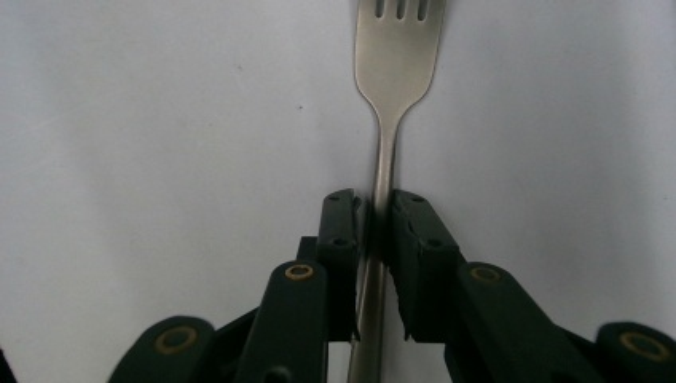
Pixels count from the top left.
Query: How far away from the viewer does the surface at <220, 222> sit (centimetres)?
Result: 10.9 centimeters
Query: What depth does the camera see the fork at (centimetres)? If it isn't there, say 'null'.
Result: 8.6 centimeters
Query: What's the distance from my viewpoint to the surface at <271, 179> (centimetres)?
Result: 10.6 centimeters
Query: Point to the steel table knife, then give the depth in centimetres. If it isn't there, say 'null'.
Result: null
